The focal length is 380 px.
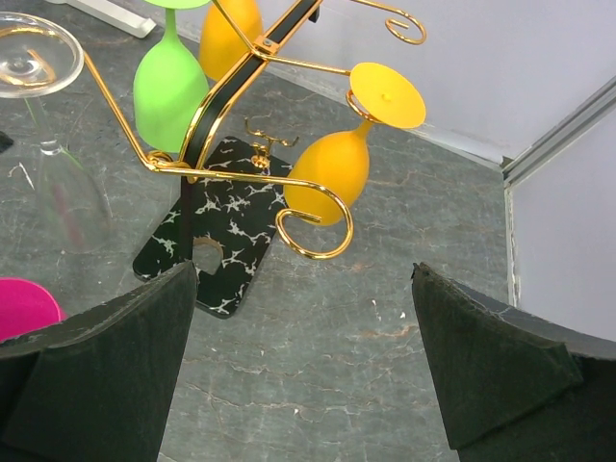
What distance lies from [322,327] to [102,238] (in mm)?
301

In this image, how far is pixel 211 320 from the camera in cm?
46.9

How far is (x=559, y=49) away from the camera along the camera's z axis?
0.584 m

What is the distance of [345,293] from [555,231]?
396 mm

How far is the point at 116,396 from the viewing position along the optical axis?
3.43 inches

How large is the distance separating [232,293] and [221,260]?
0.048 m

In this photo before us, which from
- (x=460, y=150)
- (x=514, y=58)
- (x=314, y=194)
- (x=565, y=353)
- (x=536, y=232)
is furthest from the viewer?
(x=460, y=150)

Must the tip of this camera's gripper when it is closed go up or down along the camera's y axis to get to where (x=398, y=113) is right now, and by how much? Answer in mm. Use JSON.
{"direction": "up", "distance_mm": 118}

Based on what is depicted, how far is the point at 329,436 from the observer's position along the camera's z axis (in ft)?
1.457

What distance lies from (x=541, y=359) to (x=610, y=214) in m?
0.631

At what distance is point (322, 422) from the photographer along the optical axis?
45.0cm

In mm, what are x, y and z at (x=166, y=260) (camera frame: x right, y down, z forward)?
(-178, 35, 470)

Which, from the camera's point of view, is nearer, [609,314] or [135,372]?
[135,372]

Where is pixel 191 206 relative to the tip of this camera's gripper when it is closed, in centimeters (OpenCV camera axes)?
(-9.6, -3.8, 16.4)

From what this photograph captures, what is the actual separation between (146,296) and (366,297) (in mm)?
465

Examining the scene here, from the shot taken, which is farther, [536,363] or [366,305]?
[366,305]

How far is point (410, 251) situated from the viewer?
0.608 m

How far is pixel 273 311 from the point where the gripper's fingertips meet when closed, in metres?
0.361

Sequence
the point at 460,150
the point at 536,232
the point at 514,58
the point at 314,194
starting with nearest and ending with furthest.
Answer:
the point at 314,194, the point at 514,58, the point at 536,232, the point at 460,150

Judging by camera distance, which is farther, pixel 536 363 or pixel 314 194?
pixel 314 194

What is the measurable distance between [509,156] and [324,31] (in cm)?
46.2

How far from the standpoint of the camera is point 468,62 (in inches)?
24.85

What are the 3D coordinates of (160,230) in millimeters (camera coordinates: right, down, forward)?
(-191, -2, 487)

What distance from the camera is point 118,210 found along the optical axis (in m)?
0.503

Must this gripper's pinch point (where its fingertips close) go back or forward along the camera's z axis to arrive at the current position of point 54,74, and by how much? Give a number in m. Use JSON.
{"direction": "forward", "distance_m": 0.071}

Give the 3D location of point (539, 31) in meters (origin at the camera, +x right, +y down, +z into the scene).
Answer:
(0.354, -0.307, 0.568)

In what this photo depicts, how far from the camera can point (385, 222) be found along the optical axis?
62.1cm
